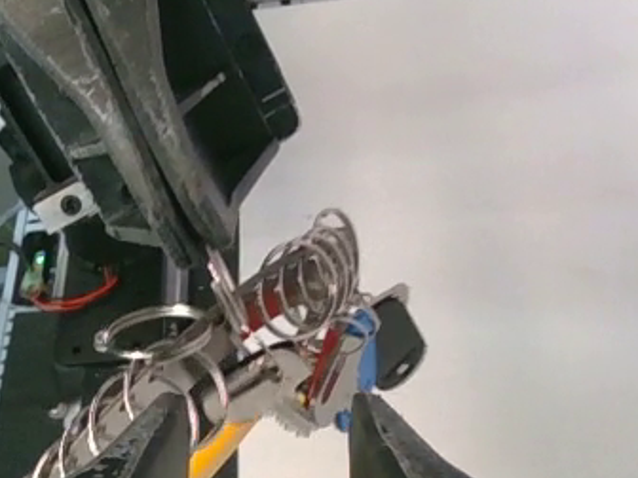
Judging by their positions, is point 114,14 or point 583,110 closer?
point 114,14

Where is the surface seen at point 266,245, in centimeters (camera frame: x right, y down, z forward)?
(-3.7, 0.6, 57.4)

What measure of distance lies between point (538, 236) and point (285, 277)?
0.402 meters

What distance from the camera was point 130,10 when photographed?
0.180 m

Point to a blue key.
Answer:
(367, 359)

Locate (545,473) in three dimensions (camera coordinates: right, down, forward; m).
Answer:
(0.128, 0.133, 0.458)

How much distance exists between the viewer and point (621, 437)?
0.466 metres

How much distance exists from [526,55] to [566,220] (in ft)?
0.529

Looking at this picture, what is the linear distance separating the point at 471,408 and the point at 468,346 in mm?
43

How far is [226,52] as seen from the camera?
0.218 meters

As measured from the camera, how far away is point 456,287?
538mm

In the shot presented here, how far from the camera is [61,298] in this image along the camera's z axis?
1.806 feet

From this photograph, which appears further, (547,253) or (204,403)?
(547,253)

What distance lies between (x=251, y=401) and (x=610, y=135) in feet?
1.608

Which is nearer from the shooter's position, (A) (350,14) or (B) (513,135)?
(B) (513,135)

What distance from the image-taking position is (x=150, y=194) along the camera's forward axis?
0.161 m

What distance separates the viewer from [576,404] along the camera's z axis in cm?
48.1

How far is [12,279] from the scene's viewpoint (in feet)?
1.869
